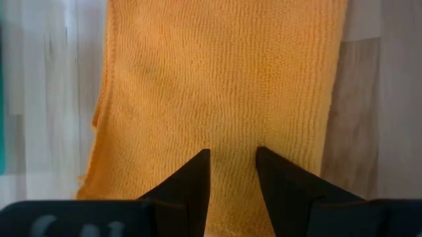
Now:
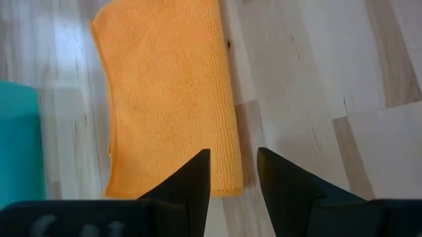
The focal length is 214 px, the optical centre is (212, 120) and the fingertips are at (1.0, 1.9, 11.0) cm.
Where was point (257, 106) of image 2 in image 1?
[377, 49]
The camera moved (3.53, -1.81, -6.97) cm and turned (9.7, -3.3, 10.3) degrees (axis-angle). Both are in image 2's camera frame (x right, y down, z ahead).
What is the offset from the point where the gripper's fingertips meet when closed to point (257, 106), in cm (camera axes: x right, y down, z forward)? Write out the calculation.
Match in image 1: (377, 49)
Lens distortion: small
Corrected for the turn = (377, 49) rotated by (-9.7, 3.3, -10.3) degrees = (376, 56)
Parallax in x = 376 - 257 = 119 px
Pixels from centre = 376 - 212 = 164 px
Depth = (focal length · move right - pixels from centre · move ahead) / parallax = (214 · 3.53 - 164 · (-6.97)) / 119 = (755.42 - (-1143.08)) / 119 = 1898.5 / 119 = 16.0 cm
Right of the camera = (x - centre x) · depth / focal length = (257 - 212) · 16.0 / 214 = 3.4 cm
Down from the camera = (y - centre y) · depth / focal length = (106 - 120) · 16.0 / 214 = -1.0 cm
Offset = (right, down, depth) - fingertips = (3.4, -1.0, 16.0) - (1.0, 1.9, 11.0) = (2.4, -2.9, 5.0) cm
Is that point where the fingertips would close? no
